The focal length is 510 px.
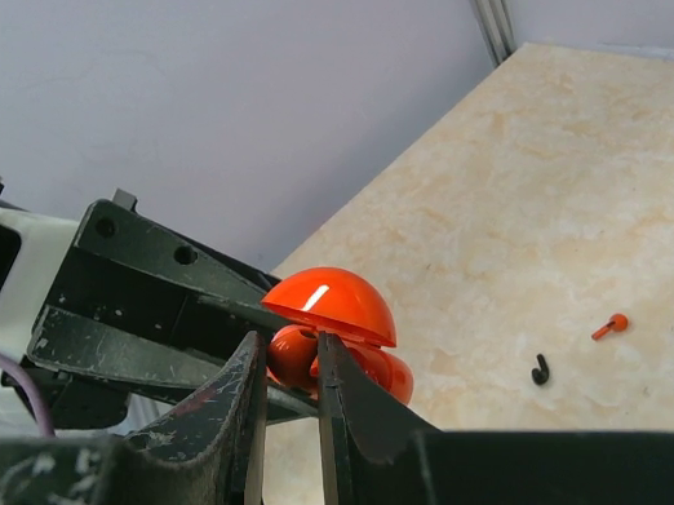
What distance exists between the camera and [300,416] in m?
0.18

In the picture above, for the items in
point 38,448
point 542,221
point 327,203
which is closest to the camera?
point 38,448

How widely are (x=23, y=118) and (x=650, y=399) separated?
0.70 meters

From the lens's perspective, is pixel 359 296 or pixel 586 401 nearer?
pixel 359 296

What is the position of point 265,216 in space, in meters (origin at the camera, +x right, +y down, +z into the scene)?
(-0.112, -0.056, 0.788)

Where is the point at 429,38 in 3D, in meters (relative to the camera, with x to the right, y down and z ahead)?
(0.141, -0.330, 0.797)

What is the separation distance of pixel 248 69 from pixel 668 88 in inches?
20.22

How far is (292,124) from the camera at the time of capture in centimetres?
74.8

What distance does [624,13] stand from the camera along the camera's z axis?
65.8cm

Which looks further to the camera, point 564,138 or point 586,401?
point 564,138

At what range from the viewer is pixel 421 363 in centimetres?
53.6

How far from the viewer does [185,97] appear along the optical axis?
66.1 centimetres

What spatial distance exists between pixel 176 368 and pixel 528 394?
372mm

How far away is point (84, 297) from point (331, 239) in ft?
1.84

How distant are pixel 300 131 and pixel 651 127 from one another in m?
0.44

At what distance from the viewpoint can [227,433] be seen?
76mm

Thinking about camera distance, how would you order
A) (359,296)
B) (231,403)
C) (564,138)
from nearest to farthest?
(231,403) < (359,296) < (564,138)

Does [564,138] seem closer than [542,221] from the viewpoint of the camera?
No

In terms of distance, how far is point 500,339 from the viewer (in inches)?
20.05

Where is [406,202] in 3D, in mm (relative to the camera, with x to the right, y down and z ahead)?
(96, -70, 717)

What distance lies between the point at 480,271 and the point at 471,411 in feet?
0.54

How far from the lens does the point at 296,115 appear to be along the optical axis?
0.74 metres

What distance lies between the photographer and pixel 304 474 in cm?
51.8
